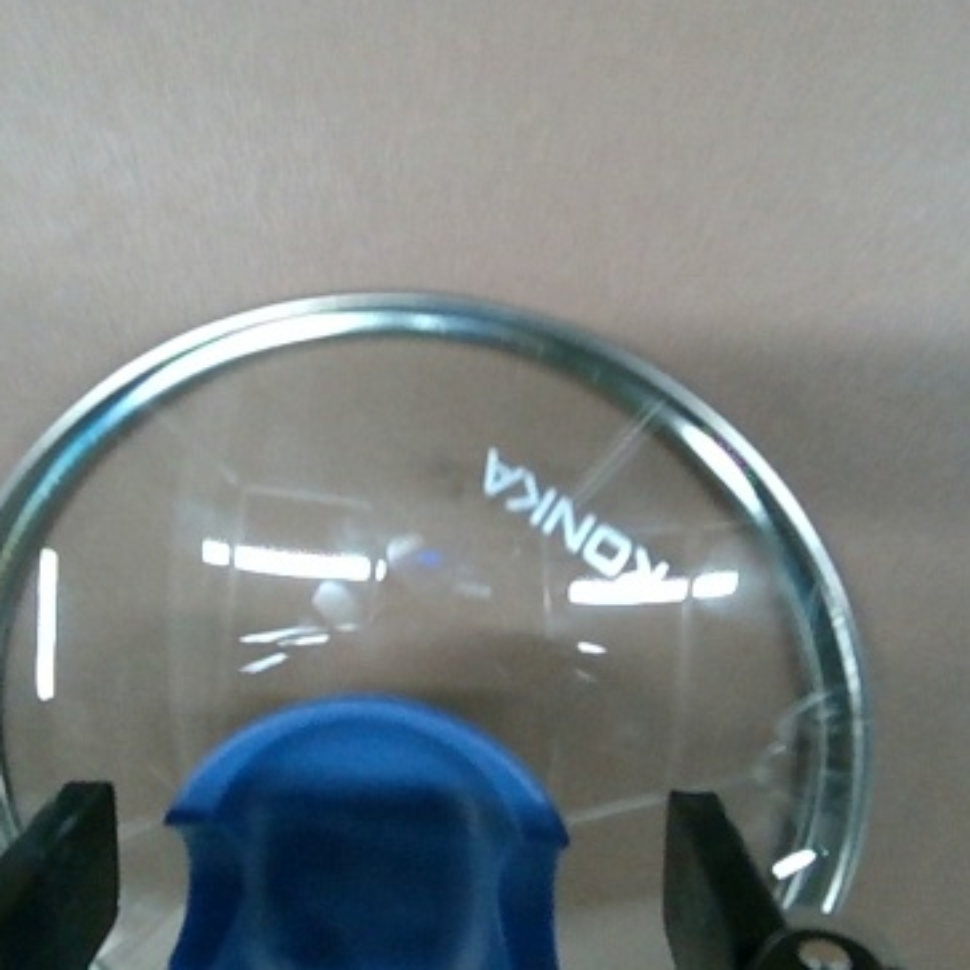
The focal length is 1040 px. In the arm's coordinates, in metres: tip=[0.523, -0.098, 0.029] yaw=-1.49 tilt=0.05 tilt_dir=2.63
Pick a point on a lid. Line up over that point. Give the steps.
Lid: pixel (451, 504)
Going straight down, the gripper lands at: (391, 860)
Gap right in the picture ≈ 0.009 m
Gap up in the picture ≈ 0.051 m
Picture right, in the arm's axes = (cos(yaw), sin(yaw)) = (cos(-1.49), sin(-1.49)) = (0.081, -0.997)
Picture up, in the arm's axes = (-sin(yaw), cos(yaw)) = (0.997, 0.081)
Move = gap right × picture right + gap up × picture up = 0.009 × (0.081, -0.997) + 0.051 × (0.997, 0.081) = (0.052, -0.005) m
Goal = tip + move = (0.523, -0.098) + (0.052, -0.005) = (0.575, -0.103) m
Distance to move = √(0.052² + (-0.005)²) = 0.052 m
Lined up before the move (within 0.02 m)? 0.052 ≥ 0.02, so no
